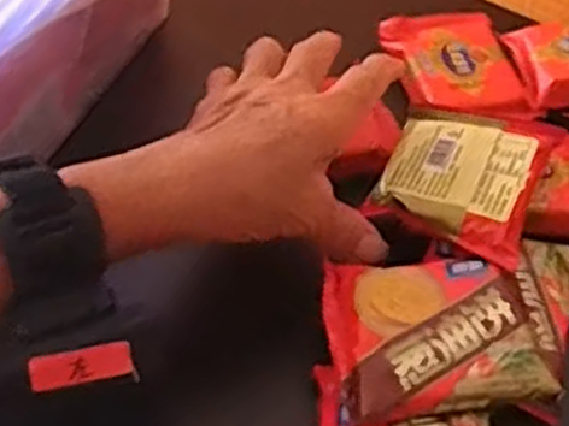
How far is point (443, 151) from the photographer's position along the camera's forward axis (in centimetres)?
44.7

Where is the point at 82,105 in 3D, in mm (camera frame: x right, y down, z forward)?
(-108, -58, 482)

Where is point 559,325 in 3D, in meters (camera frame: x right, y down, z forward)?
(0.121, 0.049, 0.401)

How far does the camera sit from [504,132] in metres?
0.448

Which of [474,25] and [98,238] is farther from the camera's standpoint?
[474,25]

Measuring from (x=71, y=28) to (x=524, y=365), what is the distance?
0.812ft

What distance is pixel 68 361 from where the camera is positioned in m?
0.343

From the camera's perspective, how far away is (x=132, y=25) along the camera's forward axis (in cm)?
50.5

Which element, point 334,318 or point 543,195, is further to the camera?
point 543,195

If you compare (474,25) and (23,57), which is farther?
(474,25)

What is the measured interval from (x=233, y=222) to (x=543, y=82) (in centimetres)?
21.9

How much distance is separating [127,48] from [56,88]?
83 millimetres

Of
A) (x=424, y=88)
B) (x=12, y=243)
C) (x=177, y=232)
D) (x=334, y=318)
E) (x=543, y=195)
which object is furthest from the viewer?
(x=424, y=88)

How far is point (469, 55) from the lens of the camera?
0.513m

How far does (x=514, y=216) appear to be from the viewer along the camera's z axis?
41.5 centimetres

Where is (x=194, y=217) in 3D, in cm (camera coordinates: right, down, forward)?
(-3.5, 0.2, 35.0)

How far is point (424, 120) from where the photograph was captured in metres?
0.466

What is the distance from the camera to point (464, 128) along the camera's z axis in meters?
0.458

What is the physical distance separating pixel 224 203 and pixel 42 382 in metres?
0.097

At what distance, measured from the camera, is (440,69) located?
1.664 feet

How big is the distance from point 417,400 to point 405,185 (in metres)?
0.113

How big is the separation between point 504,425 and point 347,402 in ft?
0.267

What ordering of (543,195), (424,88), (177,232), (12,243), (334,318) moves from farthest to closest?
(424,88) > (543,195) > (334,318) > (177,232) > (12,243)
